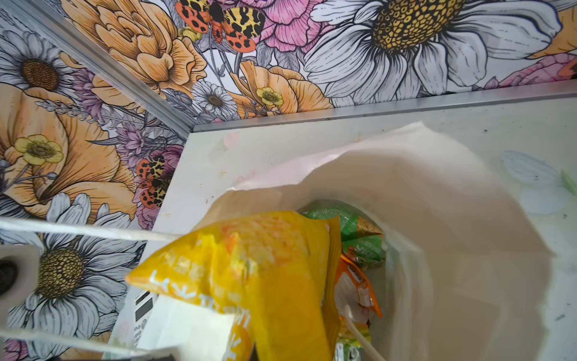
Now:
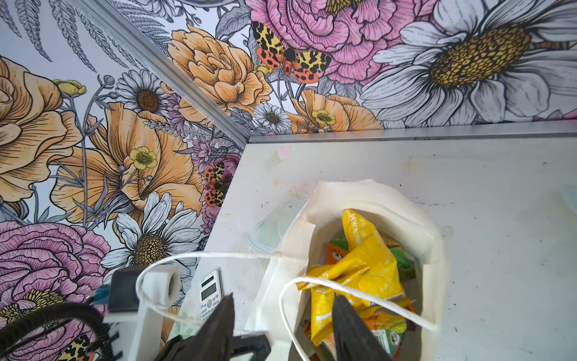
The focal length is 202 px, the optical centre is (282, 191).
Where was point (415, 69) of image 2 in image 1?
[356, 30]
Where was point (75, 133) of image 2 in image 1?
out of view
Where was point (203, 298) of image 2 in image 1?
[137, 318]
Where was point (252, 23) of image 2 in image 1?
out of view
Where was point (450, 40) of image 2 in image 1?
out of view
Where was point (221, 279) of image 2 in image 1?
hidden
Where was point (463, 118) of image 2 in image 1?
[408, 91]
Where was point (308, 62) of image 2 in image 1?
[240, 23]
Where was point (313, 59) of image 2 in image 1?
[245, 18]
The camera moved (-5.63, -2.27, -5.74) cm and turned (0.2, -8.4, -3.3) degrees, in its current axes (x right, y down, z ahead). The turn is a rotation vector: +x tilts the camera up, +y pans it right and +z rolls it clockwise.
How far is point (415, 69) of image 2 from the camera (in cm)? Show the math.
In image 1: (356, 30)
Lens distortion: small, but non-square pixels can throw off triangulation
Estimated depth ≈ 33.3 cm
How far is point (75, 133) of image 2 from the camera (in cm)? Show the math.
In image 1: out of view, so can't triangulate
Estimated depth ≈ 44.1 cm
